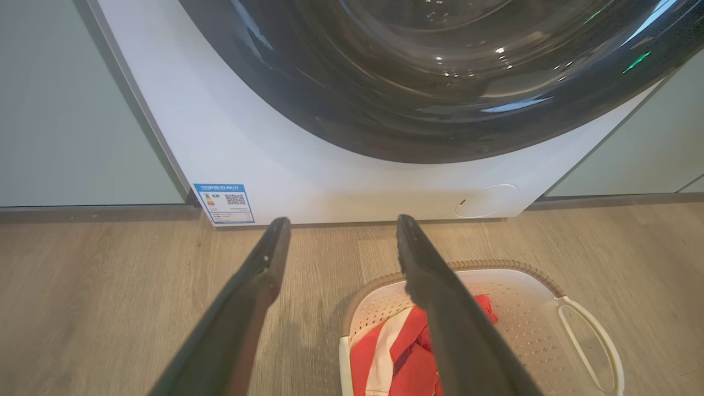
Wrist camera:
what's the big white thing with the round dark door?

a front-loading washing machine

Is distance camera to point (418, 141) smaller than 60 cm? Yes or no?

Yes

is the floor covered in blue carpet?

no, it's brown and wood-look

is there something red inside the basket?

yes, there's some red fabric in it.

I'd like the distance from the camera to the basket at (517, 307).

38.0 cm

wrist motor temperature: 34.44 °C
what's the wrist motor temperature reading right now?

34.44 °C

